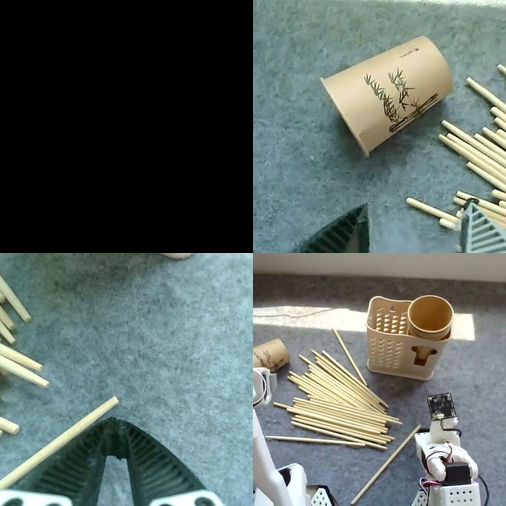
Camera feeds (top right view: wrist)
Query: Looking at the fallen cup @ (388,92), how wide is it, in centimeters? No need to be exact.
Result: About 6 cm.
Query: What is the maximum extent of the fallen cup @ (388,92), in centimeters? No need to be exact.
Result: 9 cm.
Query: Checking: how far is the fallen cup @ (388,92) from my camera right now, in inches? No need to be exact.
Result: Roughly 9 in from the viewpoint.
